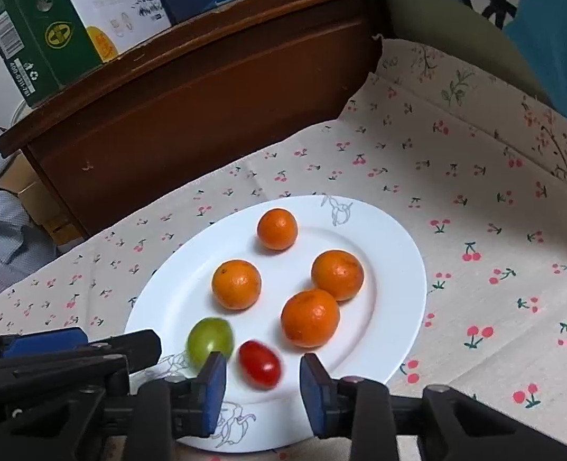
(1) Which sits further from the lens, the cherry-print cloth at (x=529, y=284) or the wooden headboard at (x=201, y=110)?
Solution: the wooden headboard
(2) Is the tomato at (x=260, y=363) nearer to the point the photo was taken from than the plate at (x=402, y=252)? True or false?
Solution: true
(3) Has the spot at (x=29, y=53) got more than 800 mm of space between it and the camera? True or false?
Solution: false
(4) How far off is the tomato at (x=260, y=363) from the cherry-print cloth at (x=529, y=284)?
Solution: 159 mm
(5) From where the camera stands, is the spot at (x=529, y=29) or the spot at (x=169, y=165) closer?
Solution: the spot at (x=529, y=29)
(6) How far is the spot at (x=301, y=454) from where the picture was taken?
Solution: 165 mm
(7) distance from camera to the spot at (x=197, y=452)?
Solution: 183 mm
